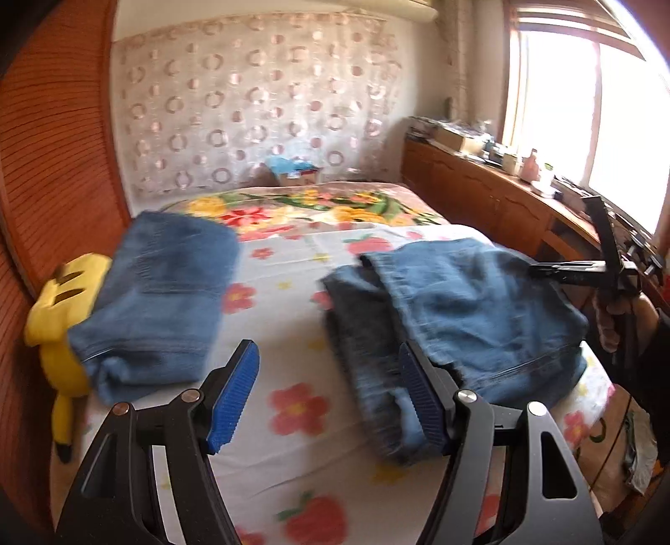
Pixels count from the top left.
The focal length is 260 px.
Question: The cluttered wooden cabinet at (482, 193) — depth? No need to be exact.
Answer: 140 cm or so.

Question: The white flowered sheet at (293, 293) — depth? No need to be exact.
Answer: 32 cm or so.

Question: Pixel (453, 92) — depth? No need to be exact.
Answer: 153 cm or so.

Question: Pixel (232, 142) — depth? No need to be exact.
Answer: 165 cm or so.

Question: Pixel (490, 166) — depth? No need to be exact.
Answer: 140 cm or so.

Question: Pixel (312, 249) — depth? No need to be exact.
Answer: 40 cm or so.

